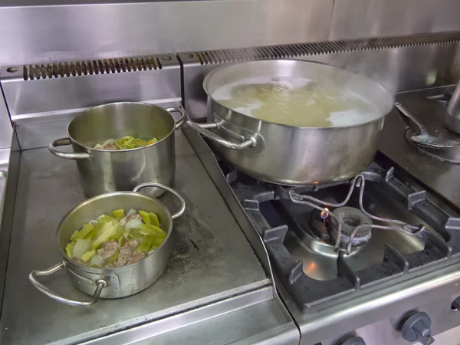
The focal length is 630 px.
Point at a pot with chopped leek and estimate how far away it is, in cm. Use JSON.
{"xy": [113, 244], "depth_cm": 121.4}
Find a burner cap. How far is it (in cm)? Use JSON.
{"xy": [350, 225], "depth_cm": 135.9}
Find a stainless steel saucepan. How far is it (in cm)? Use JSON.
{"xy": [293, 141], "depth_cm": 127.5}
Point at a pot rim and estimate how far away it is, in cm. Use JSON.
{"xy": [296, 60], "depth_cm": 158.0}
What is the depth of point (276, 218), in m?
1.448
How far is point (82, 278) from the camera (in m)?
1.130
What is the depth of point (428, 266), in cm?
125.6
